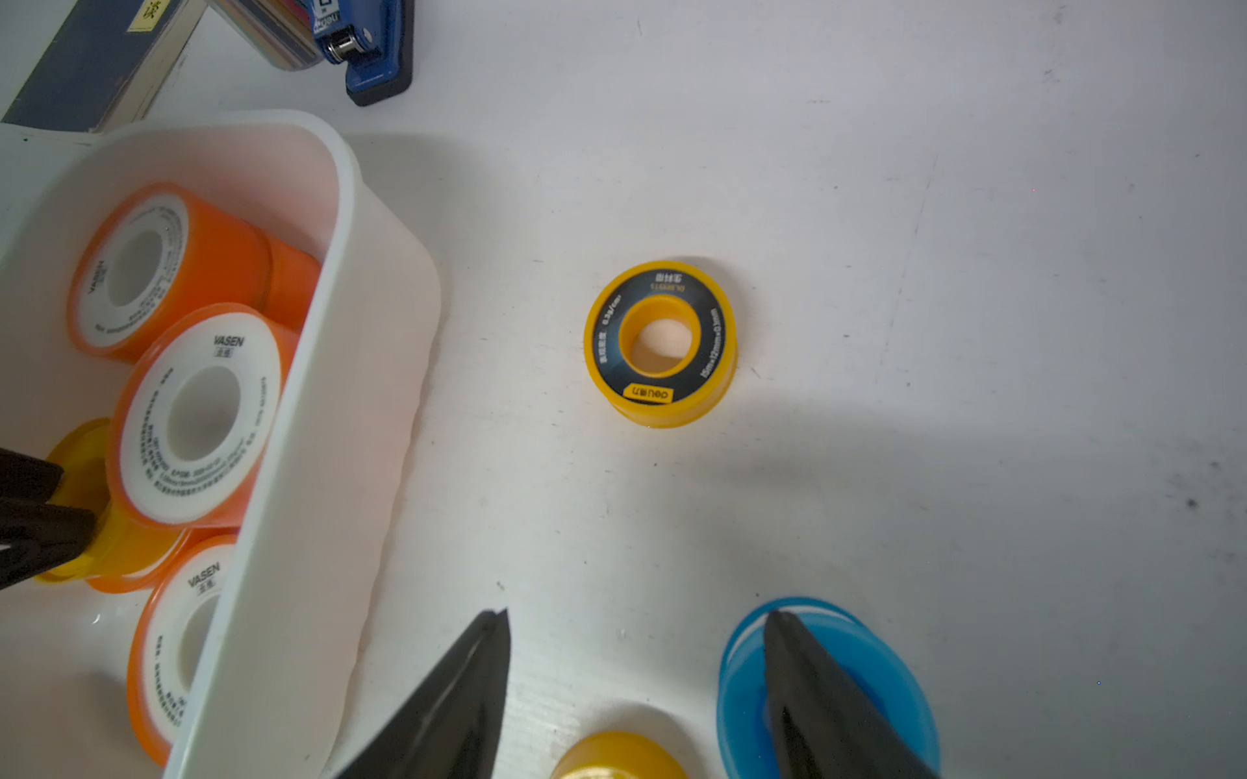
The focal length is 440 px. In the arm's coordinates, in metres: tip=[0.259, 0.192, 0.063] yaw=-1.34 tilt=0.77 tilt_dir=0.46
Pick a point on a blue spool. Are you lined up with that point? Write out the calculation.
Blue spool: at (864, 655)
Where the gripper would land if lowered vertically: (666, 594)
Gap right in the image ≈ 0.055 m
Gap up in the image ≈ -0.010 m
Image right, in the arm's axes = (cos(yaw), sin(yaw)) = (cos(-1.34), sin(-1.34)) = (0.229, -0.973)
Image up, in the arm's axes = (-sin(yaw), cos(yaw)) = (0.973, 0.229)
Move = gap right × image right + gap up × image up = 0.055 × (0.229, -0.973) + (-0.010) × (0.973, 0.229) = (0.003, -0.056) m
New position = tip + move = (0.259, 0.192) + (0.003, -0.056) = (0.262, 0.136) m
Length of the move = √(0.003² + (-0.056)²) = 0.056 m
Lined up (within 0.02 m)? 0.056 ≥ 0.02, so no
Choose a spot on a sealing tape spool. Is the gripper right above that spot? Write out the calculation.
Sealing tape spool: at (660, 396)
Where the gripper would land if lowered vertically: (666, 594)
Gap right in the image ≈ 0.001 m
Gap up in the image ≈ 0.060 m
Image right, in the arm's axes = (cos(yaw), sin(yaw)) = (cos(-1.34), sin(-1.34)) = (0.229, -0.973)
Image up, in the arm's axes = (-sin(yaw), cos(yaw)) = (0.973, 0.229)
Move = gap right × image right + gap up × image up = 0.001 × (0.229, -0.973) + 0.060 × (0.973, 0.229) = (0.059, 0.013) m
New position = tip + move = (0.259, 0.192) + (0.059, 0.013) = (0.318, 0.205) m
Length of the move = √(0.059² + 0.013²) = 0.060 m
Lined up (within 0.02 m)? 0.060 ≥ 0.02, so no
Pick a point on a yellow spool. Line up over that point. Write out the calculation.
Yellow spool: at (127, 547)
Where the gripper would land if lowered vertically: (666, 594)
Gap right in the image ≈ -0.197 m
Gap up in the image ≈ 0.012 m
Image right, in the arm's axes = (cos(yaw), sin(yaw)) = (cos(-1.34), sin(-1.34)) = (0.229, -0.973)
Image up, in the arm's axes = (-sin(yaw), cos(yaw)) = (0.973, 0.229)
Move = gap right × image right + gap up × image up = -0.197 × (0.229, -0.973) + 0.012 × (0.973, 0.229) = (-0.033, 0.194) m
New position = tip + move = (0.259, 0.192) + (-0.033, 0.194) = (0.226, 0.386) m
Length of the move = √((-0.033)² + 0.194²) = 0.197 m
Lined up to begin with (within 0.02 m)? 0.197 ≥ 0.02, so no
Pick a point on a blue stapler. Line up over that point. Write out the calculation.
Blue stapler: at (361, 30)
Where the gripper would land if lowered vertically: (666, 594)
Gap right in the image ≈ -0.145 m
Gap up in the image ≈ 0.241 m
Image right, in the arm's axes = (cos(yaw), sin(yaw)) = (cos(-1.34), sin(-1.34)) = (0.229, -0.973)
Image up, in the arm's axes = (-sin(yaw), cos(yaw)) = (0.973, 0.229)
Move = gap right × image right + gap up × image up = -0.145 × (0.229, -0.973) + 0.241 × (0.973, 0.229) = (0.201, 0.196) m
New position = tip + move = (0.259, 0.192) + (0.201, 0.196) = (0.460, 0.388) m
Length of the move = √(0.201² + 0.196²) = 0.281 m
Lined up to begin with (within 0.02 m)? 0.281 ≥ 0.02, so no
